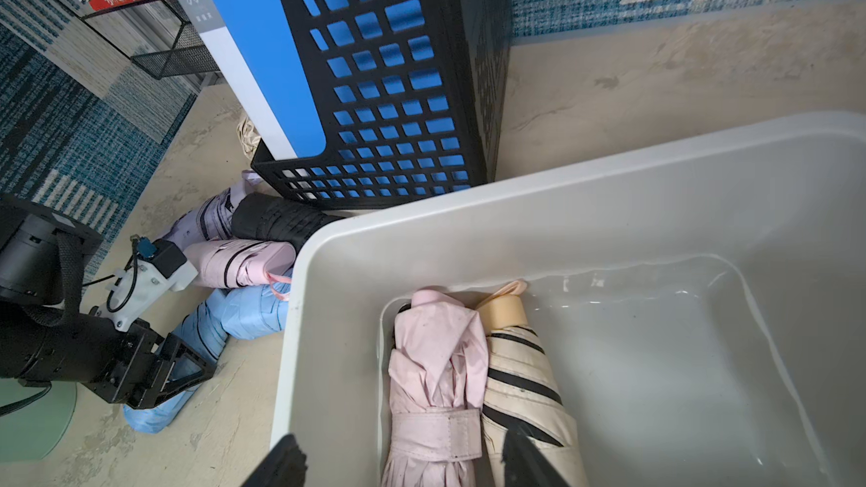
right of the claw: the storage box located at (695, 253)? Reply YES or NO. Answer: YES
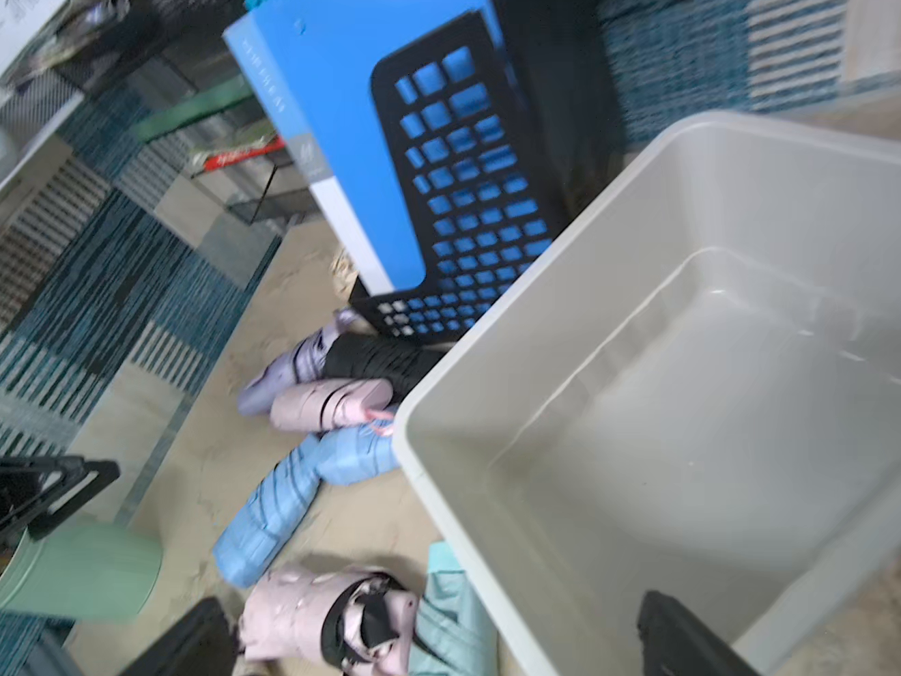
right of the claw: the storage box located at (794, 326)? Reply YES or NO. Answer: YES
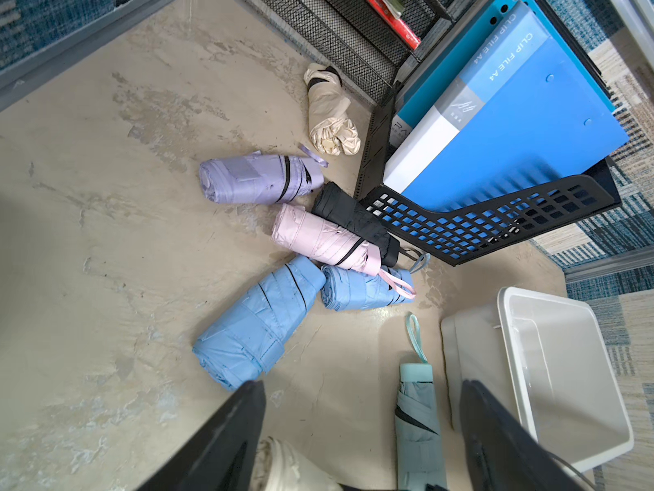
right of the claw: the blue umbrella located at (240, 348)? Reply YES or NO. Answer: NO
